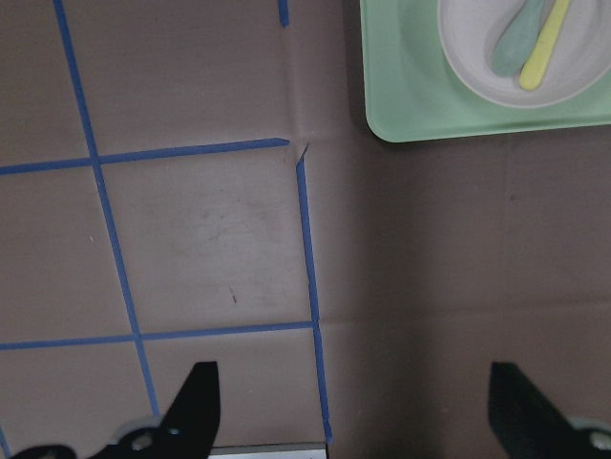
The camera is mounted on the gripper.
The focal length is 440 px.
<question>Could you check which is nearer to the camera, point (14, 358) or point (207, 405)?</question>
<answer>point (207, 405)</answer>
<question>What's the camera depth reading for point (325, 60) (m)? No need to be exact.</question>
<answer>0.51</answer>
<question>Looking at this photo, what's the depth of point (146, 282) (m)? No need to be exact.</question>
<answer>0.60</answer>
<question>I'd like to know the distance between point (14, 358) and point (342, 184). In m, please. No need to be exact.</question>
<answer>0.54</answer>
<question>Find the distance between point (342, 184) and the camera. In m, please. No need to be exact.</question>
<answer>0.55</answer>
<question>Determine the distance from point (207, 405) to point (448, 284). In m, please. No need to be exact.</question>
<answer>0.50</answer>
<question>At what distance from the camera does point (357, 154) appear (m)? No need to be exact.</question>
<answer>0.54</answer>
